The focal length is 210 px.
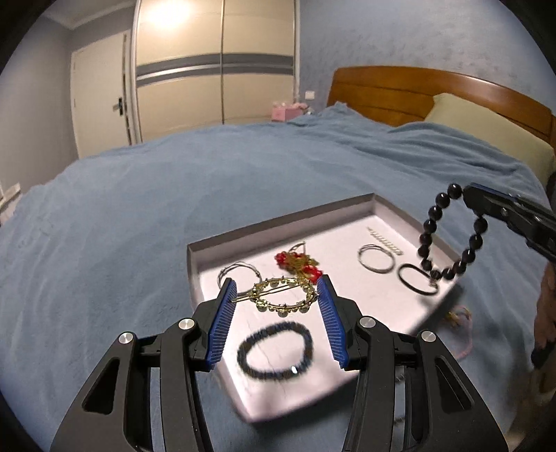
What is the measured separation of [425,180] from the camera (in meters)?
0.490

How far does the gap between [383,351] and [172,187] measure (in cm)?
47.6

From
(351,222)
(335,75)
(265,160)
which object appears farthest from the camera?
(335,75)

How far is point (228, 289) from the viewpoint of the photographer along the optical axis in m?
0.110

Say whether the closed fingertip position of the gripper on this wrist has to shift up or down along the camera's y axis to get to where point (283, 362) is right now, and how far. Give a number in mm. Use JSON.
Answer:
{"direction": "down", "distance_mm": 75}

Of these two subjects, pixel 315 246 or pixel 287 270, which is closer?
pixel 287 270

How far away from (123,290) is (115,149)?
1.252m

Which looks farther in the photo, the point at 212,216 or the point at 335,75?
the point at 335,75

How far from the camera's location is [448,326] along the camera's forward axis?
167 mm

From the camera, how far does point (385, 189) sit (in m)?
0.413

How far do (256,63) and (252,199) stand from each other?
7.434ft

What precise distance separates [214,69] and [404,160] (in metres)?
2.069

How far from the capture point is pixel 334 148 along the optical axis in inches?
28.38

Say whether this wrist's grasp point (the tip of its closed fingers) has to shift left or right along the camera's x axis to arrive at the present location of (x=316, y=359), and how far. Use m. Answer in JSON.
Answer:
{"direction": "right", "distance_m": 0.033}

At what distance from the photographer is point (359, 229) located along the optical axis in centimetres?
30.2

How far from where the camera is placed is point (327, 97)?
1701 mm

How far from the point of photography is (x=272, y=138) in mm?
881

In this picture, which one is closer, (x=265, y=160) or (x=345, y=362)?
(x=345, y=362)

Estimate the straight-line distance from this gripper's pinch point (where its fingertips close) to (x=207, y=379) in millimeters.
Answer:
105

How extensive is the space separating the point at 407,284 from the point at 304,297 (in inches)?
5.00

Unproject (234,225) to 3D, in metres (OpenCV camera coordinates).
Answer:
(-0.062, -0.007, 0.305)

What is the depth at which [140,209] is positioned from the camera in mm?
349

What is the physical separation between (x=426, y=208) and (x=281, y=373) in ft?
1.299

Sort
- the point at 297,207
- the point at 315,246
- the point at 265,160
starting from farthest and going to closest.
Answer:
the point at 265,160 > the point at 297,207 > the point at 315,246

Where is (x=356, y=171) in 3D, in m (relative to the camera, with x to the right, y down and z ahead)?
(0.196, -0.145, 0.489)

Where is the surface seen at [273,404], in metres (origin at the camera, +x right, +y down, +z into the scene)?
(-0.003, 0.132, 0.122)

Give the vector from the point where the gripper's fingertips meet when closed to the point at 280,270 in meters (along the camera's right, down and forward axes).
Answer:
(0.005, 0.011, 0.109)
